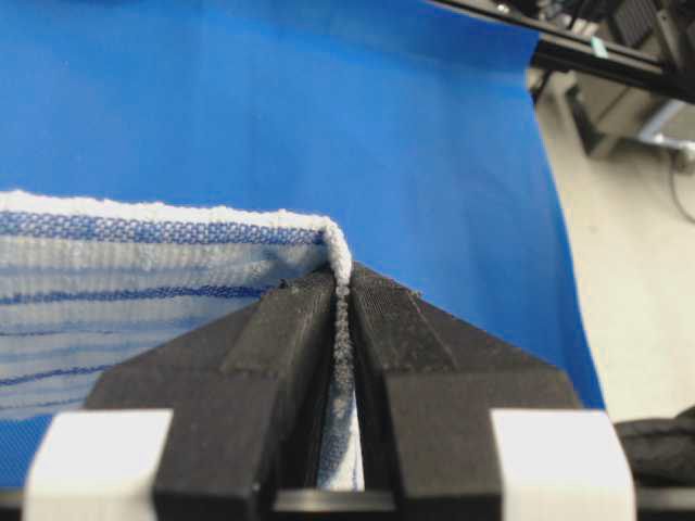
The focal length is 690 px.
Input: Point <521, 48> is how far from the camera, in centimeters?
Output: Looks like 45.9 centimeters.
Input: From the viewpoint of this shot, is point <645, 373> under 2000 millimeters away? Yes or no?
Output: Yes
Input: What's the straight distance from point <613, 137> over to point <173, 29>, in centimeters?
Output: Close to 139.9 centimeters.
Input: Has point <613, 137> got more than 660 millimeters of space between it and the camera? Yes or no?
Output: Yes
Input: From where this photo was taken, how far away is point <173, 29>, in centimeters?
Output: Estimated at 38.6 centimeters.
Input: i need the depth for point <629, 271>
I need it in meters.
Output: Looks like 1.462 meters.
